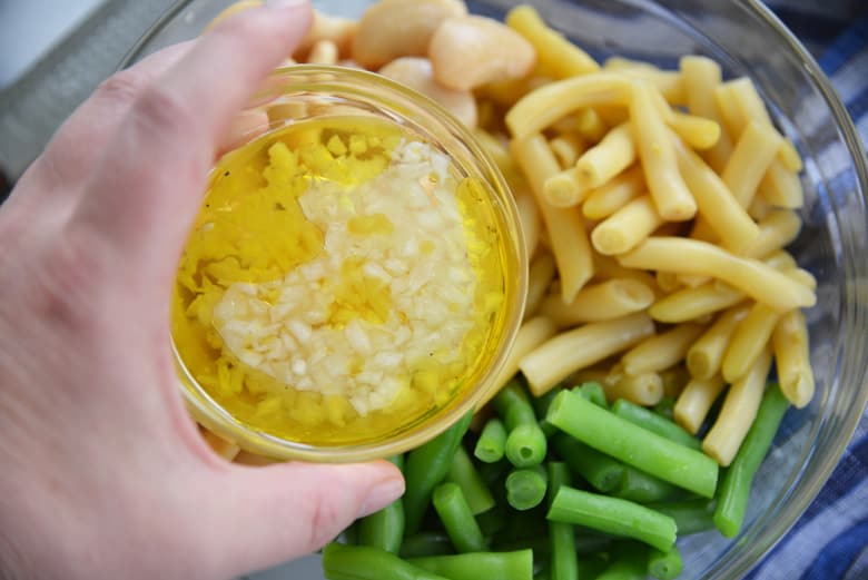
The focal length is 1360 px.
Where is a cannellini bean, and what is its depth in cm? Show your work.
Position in the image: (479, 52)
Edge pixels: (428, 50), (535, 55)
Span in pixels = sqrt((535 - 428)**2 + (55 - 50)**2) = 107 px
Real span ~ 2.9 cm
Depth = focal length * real span / span in pixels = 1360 * 2.9 / 107 = 36.9 cm
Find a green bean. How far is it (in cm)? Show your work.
Position in the image: (634, 444)
Edge pixels: (552, 404), (714, 482)
Span in pixels = sqrt((714 - 552)**2 + (482 - 404)**2) = 180 px
Real span ~ 4.4 cm
Depth = focal length * real span / span in pixels = 1360 * 4.4 / 180 = 33.2 cm
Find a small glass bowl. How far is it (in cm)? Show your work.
Position in the image: (467, 161)
Edge pixels: (371, 455), (387, 81)
Span in pixels = sqrt((387 - 371)**2 + (455 - 81)**2) = 374 px
Real span ~ 8.9 cm
Depth = focal length * real span / span in pixels = 1360 * 8.9 / 374 = 32.4 cm
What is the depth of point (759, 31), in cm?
38.7
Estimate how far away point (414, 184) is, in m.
0.315
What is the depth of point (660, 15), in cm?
40.7
